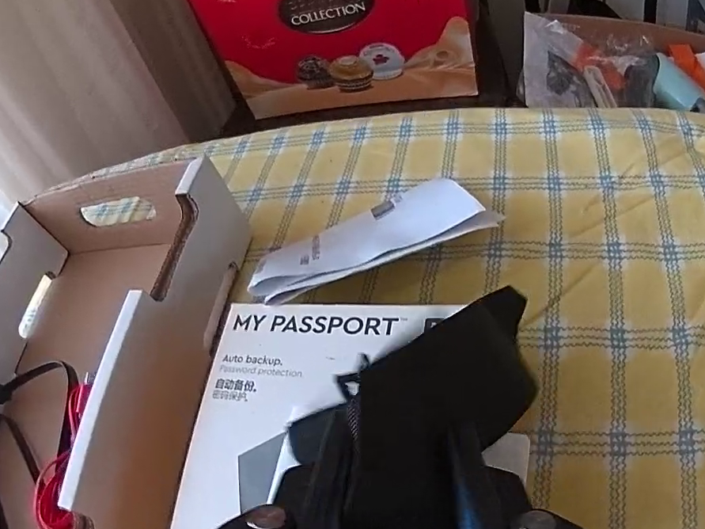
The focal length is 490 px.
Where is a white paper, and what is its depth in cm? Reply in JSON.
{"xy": [435, 211], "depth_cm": 21.2}
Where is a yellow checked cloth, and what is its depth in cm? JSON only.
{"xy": [695, 409], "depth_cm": 16.7}
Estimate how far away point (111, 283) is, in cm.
27.4
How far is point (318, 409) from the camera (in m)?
0.158
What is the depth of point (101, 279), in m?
0.278
